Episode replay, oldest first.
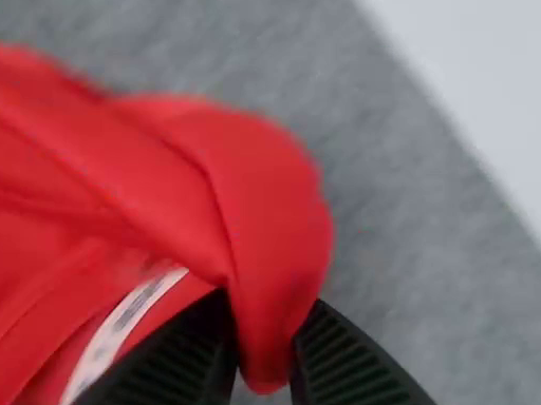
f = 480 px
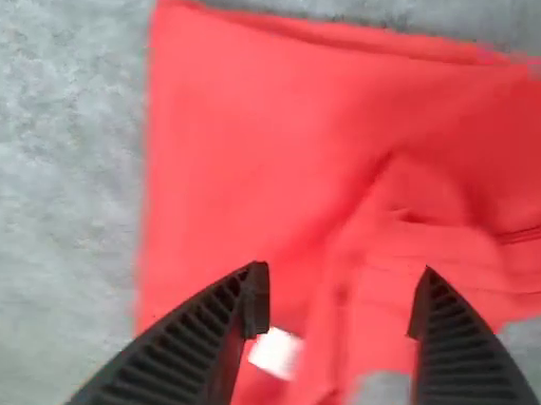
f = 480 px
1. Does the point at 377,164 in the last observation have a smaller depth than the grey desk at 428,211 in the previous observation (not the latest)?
Yes.
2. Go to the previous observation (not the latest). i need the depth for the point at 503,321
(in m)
0.278 m.
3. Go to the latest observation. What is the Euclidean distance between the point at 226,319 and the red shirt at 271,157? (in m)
0.088 m.
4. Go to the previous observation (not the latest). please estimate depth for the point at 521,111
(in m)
0.266 m.
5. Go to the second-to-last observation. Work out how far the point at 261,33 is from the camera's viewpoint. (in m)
0.216 m.
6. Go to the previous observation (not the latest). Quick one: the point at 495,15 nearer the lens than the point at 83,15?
No.
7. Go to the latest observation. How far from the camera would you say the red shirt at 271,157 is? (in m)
0.187 m.
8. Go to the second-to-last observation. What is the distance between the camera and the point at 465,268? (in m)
0.267 m.
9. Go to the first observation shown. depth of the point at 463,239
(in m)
0.267 m.
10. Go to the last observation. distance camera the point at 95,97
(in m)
0.188 m.
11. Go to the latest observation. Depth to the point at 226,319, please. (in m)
0.112 m.
